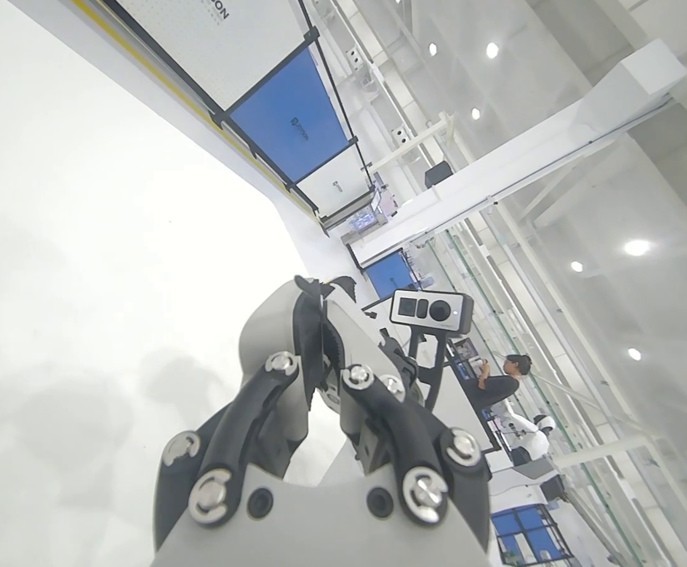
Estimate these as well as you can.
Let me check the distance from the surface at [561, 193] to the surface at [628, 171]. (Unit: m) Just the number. 0.94
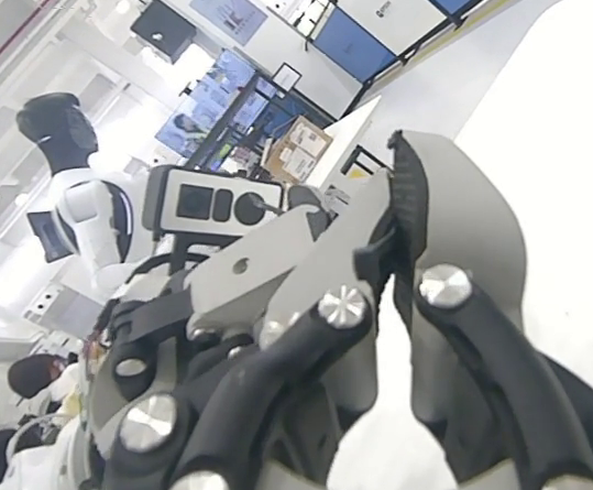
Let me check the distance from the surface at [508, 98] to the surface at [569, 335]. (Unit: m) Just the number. 0.34
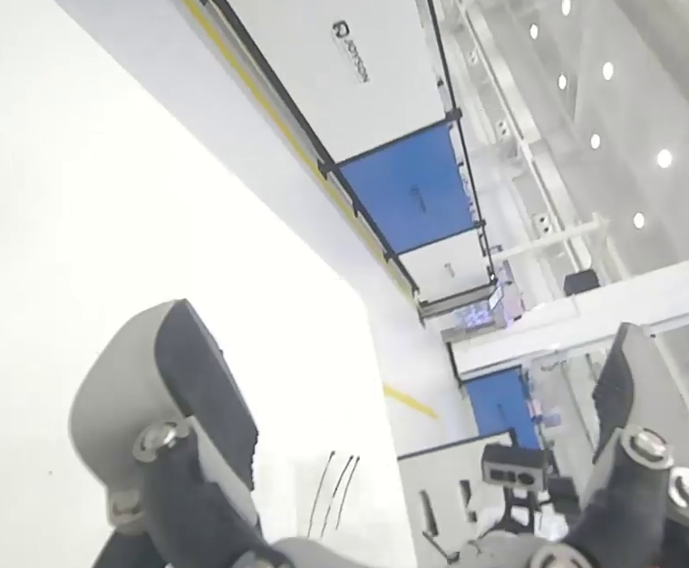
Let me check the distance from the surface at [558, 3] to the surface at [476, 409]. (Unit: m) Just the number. 5.18
